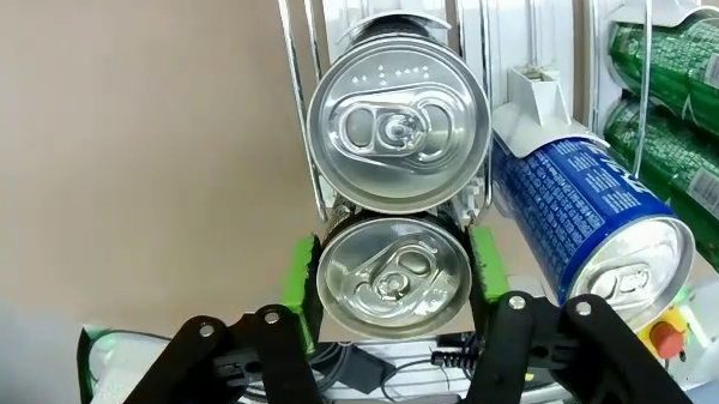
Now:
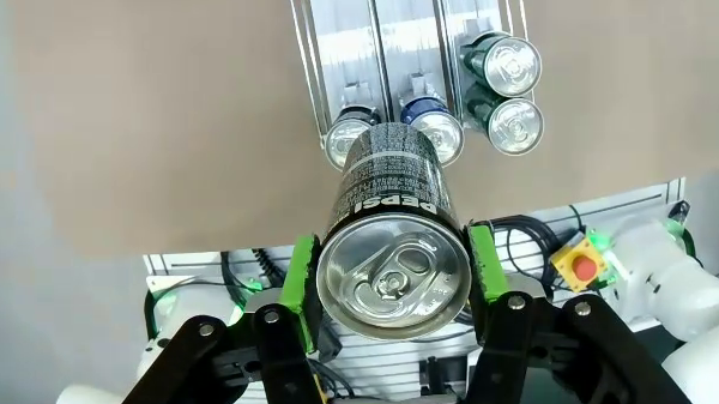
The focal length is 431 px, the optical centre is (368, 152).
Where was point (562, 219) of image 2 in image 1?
hidden
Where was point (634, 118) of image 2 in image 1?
out of view
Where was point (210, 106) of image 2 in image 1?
[112, 109]
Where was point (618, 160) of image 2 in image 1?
out of view
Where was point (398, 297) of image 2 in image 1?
moved
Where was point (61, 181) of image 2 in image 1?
out of view
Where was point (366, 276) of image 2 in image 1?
moved
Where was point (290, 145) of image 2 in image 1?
[261, 190]
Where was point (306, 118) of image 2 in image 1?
[292, 141]
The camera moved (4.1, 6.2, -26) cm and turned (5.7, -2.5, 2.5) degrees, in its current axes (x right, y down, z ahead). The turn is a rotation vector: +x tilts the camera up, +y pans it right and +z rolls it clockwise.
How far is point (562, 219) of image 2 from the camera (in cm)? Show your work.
Match in image 1: hidden, so can't triangulate
Depth by eye ~ 69.8 cm
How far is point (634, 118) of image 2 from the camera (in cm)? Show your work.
Match in image 1: out of view, so can't triangulate
Depth by eye ~ 49.8 cm
